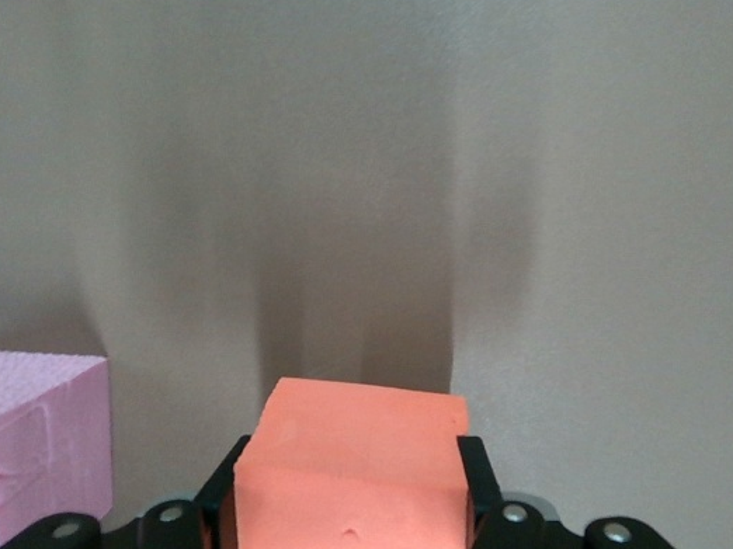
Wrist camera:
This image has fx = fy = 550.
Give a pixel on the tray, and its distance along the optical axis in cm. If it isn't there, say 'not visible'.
not visible

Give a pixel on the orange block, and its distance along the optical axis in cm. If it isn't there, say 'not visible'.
x=346, y=496, 13 cm

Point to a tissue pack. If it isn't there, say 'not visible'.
not visible

